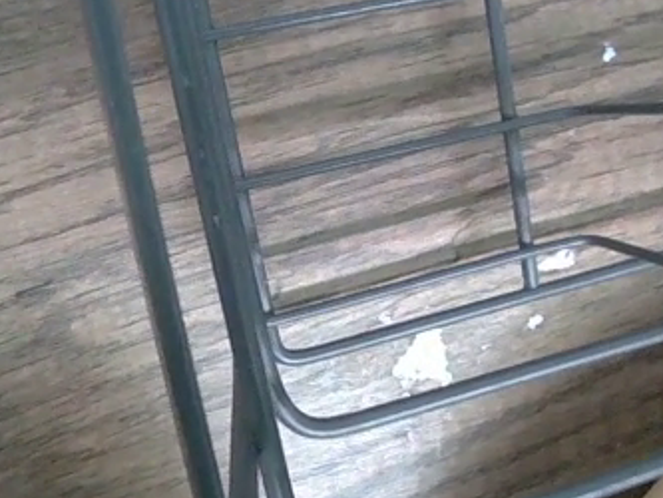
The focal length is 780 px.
Tell me how far into the scene the spot at pixel column 405, row 32 sits, measured from the camera. Tell me briefly.
Answer:
18 cm.
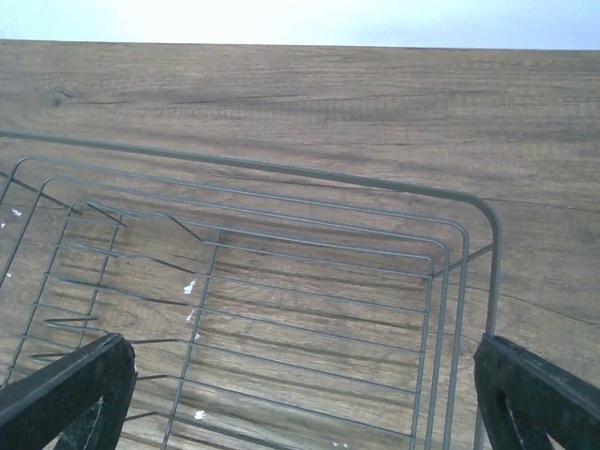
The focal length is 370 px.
Tell me how far into the scene the spot at pixel column 457, row 423 sits, measured from the camera. Tell me briefly.
Answer:
28 cm.
